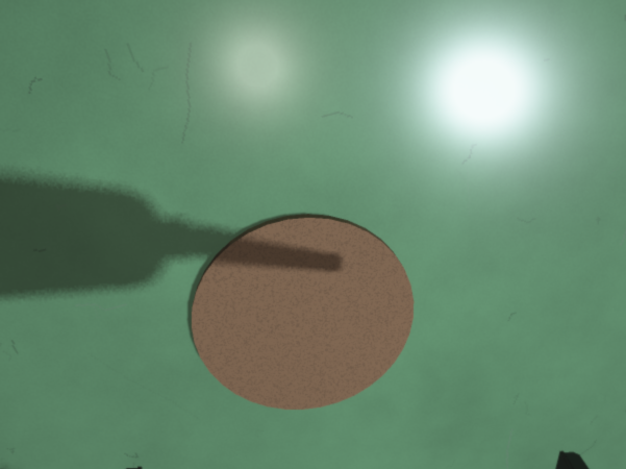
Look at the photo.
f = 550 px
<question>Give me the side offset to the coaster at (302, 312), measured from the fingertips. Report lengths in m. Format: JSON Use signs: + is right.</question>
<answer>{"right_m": -0.013}</answer>
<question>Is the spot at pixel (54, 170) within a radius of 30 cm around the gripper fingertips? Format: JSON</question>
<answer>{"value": true}</answer>
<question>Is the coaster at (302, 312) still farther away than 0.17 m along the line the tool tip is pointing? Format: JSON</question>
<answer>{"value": false}</answer>
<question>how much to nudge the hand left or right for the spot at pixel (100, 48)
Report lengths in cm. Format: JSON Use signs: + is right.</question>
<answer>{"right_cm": -7.5}</answer>
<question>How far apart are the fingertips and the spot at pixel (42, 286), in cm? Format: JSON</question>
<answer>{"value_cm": 13.9}</answer>
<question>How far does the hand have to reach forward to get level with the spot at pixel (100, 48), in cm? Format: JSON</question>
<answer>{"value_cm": 9.0}</answer>
